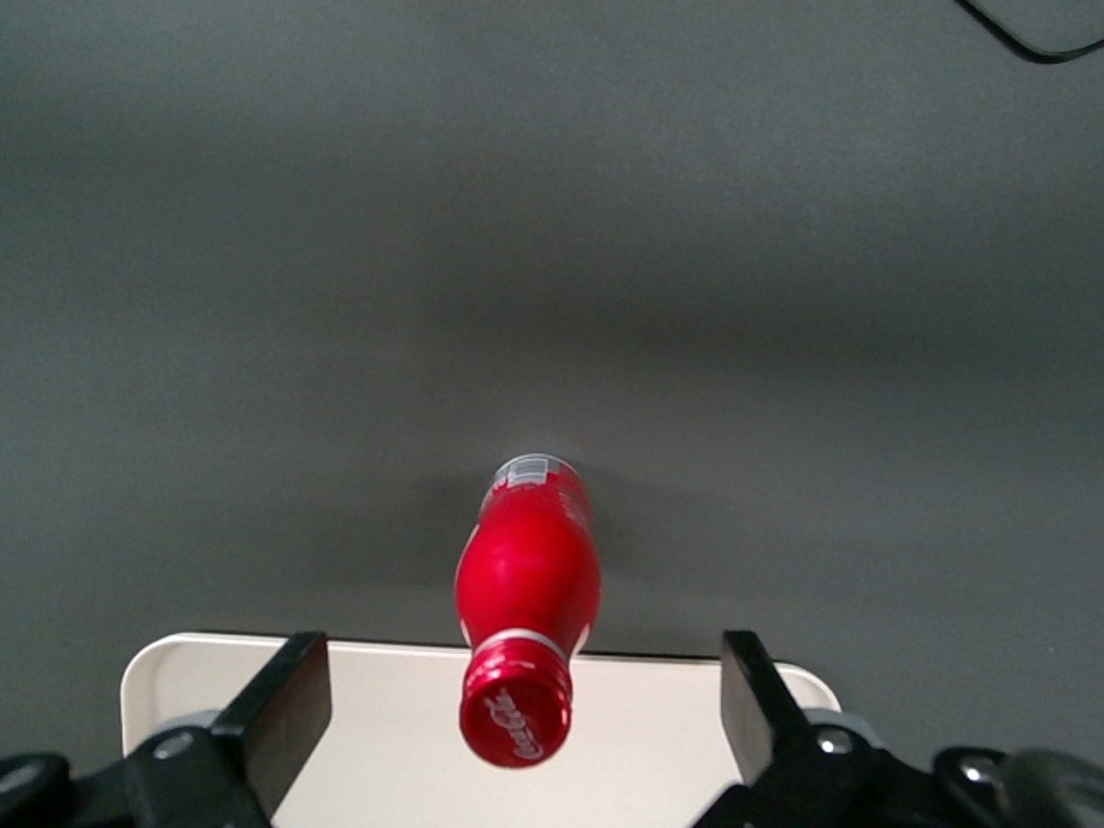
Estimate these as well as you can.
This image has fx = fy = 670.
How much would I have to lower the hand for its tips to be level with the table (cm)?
18.6 centimeters
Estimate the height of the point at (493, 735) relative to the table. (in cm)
18.3 centimeters
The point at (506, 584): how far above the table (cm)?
14.2 centimeters
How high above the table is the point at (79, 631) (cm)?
0.0 centimeters
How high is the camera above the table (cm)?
33.1 centimeters
